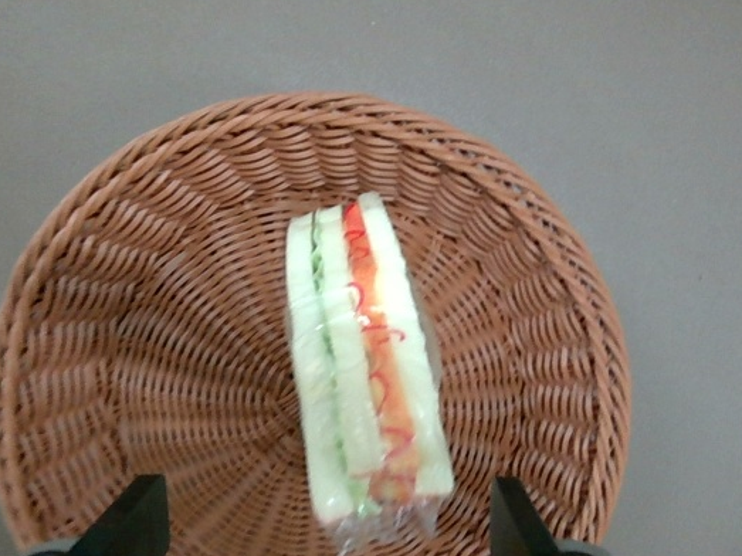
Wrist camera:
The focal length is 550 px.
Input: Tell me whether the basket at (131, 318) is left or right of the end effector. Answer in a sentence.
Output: With the gripper as reference, the basket at (131, 318) sits to the left.
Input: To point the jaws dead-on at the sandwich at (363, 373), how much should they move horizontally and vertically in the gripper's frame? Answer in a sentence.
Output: In the wrist camera view, aligning the jaws with the sandwich at (363, 373) takes a move of 0.3 in right and 0.9 in up.
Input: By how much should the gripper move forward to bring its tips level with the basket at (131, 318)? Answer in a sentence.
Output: In the pointing direction, the distance still to close between the jaws and the basket at (131, 318) is 5.1 in.
